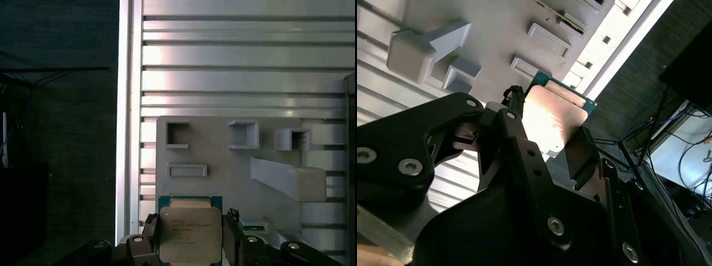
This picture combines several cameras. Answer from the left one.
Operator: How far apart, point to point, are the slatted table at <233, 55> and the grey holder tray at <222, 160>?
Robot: 6.4 inches.
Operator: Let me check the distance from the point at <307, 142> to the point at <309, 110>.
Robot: 2.8 inches.
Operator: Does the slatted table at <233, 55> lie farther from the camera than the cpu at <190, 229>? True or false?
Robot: True.
